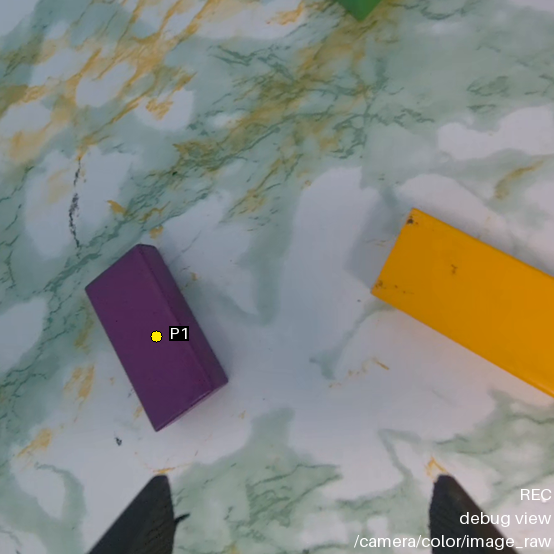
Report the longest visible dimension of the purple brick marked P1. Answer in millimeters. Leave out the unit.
59

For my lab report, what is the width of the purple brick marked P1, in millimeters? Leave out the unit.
32

